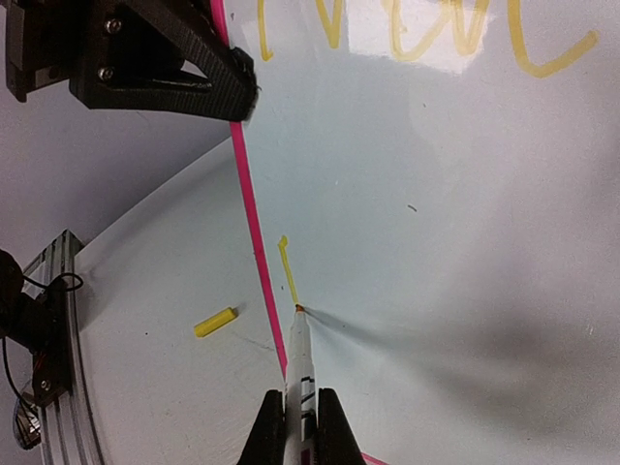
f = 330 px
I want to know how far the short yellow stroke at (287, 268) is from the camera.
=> Approximately 14.0 centimeters.
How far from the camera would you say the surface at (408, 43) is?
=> The depth is 7.3 centimeters.
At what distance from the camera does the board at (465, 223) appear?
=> Estimated at 8.6 centimeters.
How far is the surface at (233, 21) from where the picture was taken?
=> Around 9.8 centimeters.
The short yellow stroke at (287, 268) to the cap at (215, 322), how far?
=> I'd say 18.8 centimeters.
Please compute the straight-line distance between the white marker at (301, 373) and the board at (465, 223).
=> Straight line: 6.7 centimeters.
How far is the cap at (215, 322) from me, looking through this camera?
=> Looks like 29.8 centimeters.
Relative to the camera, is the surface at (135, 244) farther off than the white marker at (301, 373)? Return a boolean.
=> true
